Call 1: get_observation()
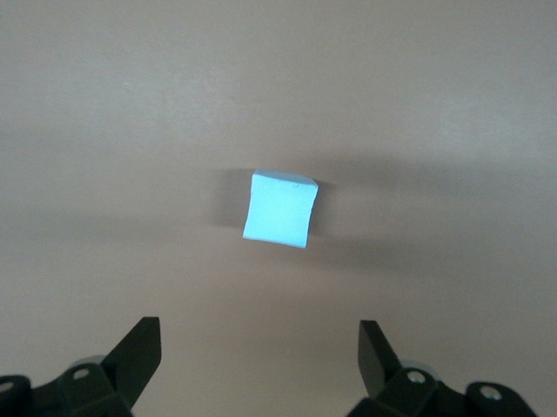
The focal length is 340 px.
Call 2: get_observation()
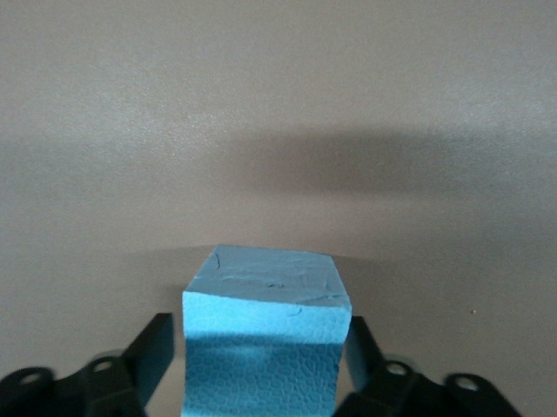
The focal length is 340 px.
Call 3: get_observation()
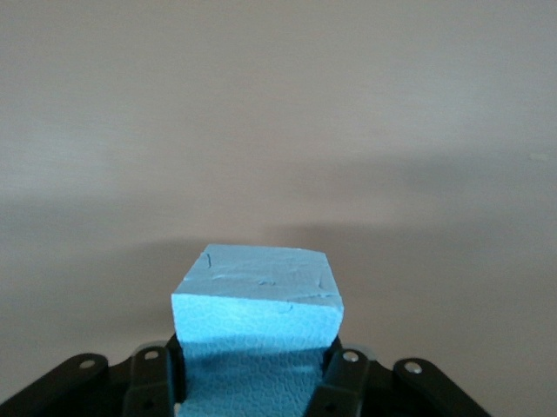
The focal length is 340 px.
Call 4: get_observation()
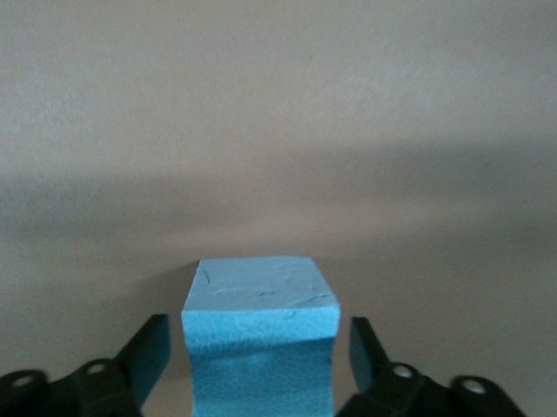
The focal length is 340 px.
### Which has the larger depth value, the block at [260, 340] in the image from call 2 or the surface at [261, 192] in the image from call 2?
The surface at [261, 192] in the image from call 2.

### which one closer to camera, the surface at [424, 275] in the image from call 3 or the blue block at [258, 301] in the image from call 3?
The blue block at [258, 301] in the image from call 3.

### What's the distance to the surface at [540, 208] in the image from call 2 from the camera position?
Approx. 6.5 inches.

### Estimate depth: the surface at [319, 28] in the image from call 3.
Approx. 9.5 inches.

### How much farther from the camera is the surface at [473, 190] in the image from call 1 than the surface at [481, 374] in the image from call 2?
7.2 inches.

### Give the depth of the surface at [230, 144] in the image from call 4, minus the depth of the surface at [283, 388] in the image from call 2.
1.7 inches.

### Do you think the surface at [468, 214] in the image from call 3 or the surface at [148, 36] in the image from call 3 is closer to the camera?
The surface at [148, 36] in the image from call 3.

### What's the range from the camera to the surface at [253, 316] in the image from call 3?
Approx. 4.7 inches.

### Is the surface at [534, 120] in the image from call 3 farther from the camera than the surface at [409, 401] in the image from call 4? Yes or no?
Yes.

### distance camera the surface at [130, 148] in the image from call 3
Approx. 9.4 inches.

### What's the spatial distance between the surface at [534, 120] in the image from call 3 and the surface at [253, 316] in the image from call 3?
Approx. 10.9 inches.

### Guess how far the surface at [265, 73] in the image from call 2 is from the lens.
Approx. 6.0 inches.

